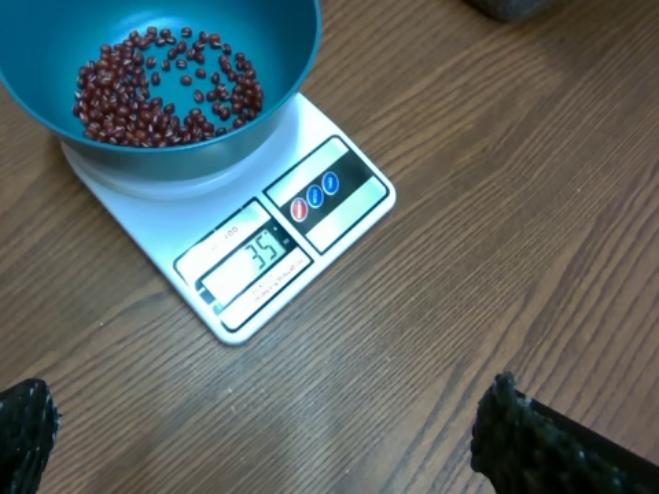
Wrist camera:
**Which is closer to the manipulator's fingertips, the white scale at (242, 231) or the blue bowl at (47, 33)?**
The closer one is the white scale.

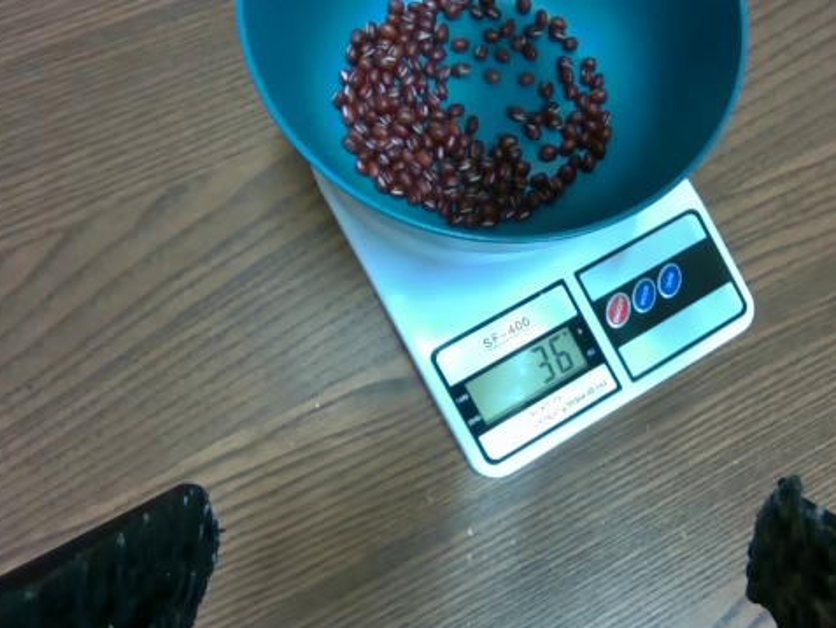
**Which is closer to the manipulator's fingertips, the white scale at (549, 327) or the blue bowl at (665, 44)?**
The closer one is the white scale.

